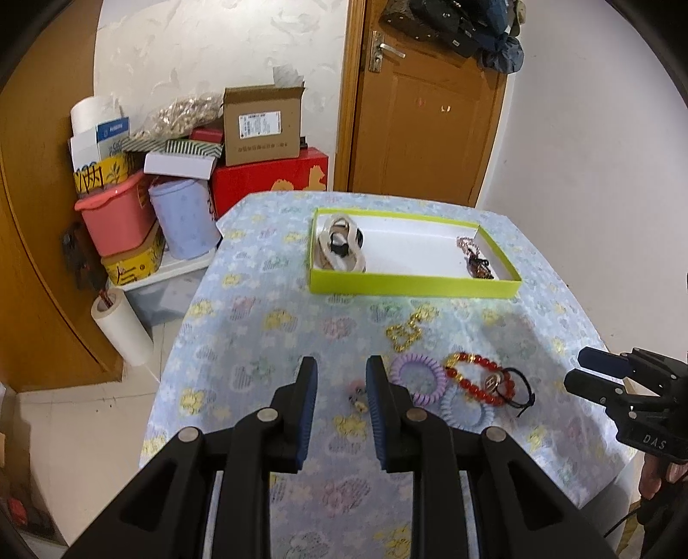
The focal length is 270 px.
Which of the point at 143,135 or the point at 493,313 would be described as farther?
the point at 143,135

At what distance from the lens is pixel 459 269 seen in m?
0.35

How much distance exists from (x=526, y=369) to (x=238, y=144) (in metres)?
0.88

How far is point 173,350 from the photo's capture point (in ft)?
0.72

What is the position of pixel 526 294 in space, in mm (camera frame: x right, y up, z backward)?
(281, 1, -327)

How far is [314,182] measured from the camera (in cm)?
86.8

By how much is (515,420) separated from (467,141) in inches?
54.06

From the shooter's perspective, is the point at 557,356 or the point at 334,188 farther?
the point at 334,188

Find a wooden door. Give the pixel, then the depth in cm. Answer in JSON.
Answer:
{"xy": [426, 103], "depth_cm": 88.0}

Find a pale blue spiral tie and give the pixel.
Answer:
[465,412]

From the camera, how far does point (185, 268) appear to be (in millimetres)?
728

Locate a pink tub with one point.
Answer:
[116,210]

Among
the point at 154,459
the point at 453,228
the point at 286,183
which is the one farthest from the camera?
the point at 286,183

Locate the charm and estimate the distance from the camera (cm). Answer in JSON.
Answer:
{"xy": [356, 393], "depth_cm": 21.2}

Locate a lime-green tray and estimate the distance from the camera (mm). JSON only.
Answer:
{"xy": [413, 287], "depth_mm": 294}

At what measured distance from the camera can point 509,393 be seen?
207mm

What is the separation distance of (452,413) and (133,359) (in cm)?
94.0

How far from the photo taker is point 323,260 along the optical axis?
31.0 centimetres

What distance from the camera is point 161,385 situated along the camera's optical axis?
19.1 cm

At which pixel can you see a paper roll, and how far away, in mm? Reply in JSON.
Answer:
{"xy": [121, 329], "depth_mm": 597}

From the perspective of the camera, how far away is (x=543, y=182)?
3.212 feet

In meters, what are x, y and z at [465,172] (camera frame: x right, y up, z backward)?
(0.688, 0.676, -1.225)

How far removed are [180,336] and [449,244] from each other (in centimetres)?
39.8
